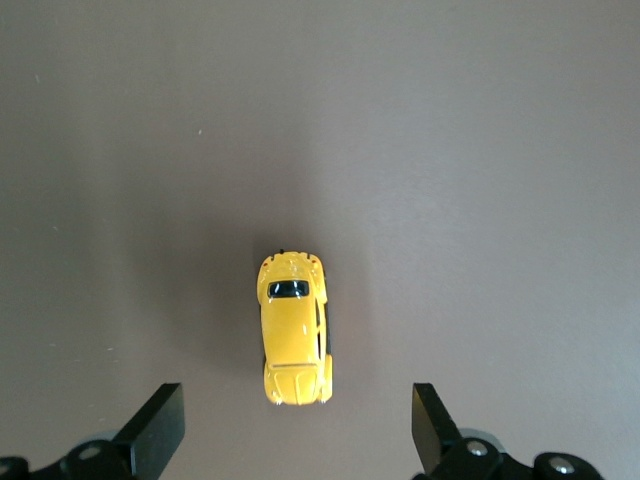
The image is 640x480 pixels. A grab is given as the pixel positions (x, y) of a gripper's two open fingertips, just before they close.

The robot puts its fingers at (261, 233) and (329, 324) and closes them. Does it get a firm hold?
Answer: No

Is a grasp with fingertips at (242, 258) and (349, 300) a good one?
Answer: Yes

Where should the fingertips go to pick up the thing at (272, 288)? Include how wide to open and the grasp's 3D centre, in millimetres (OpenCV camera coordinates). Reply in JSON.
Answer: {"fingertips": [[254, 326], [340, 323]], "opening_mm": 60, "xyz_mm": [-18, 56, 269]}

